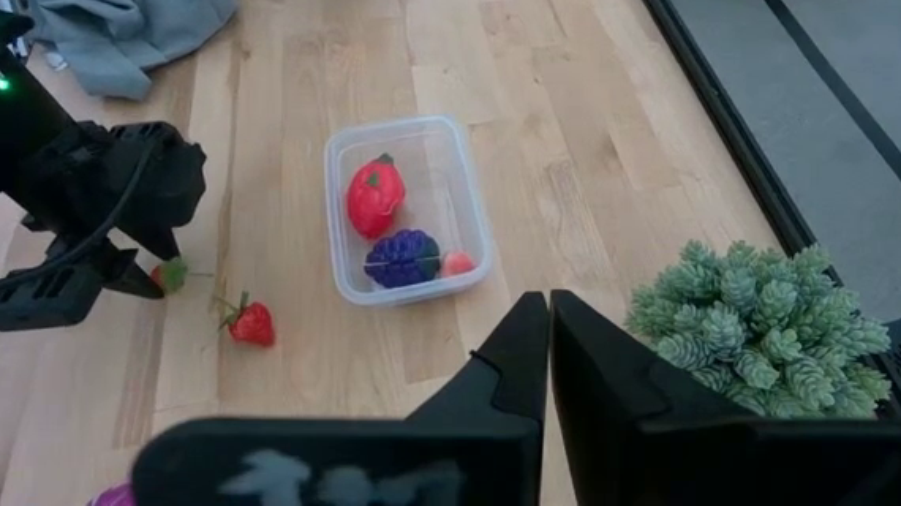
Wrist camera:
Is the claim 'the small strawberry at column 248, row 318 is not on the left side of the photo' correct?
no
To back off from the red fruit at column 375, row 196, should the gripper head right or left in the camera's view?
right
